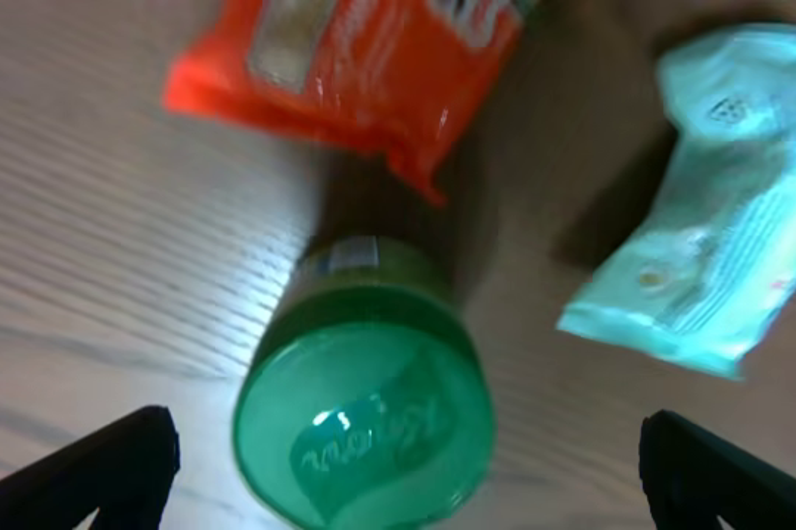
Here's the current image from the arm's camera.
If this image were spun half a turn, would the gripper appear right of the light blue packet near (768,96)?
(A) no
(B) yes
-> (B) yes
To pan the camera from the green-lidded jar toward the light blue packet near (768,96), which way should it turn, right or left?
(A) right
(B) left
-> (A) right
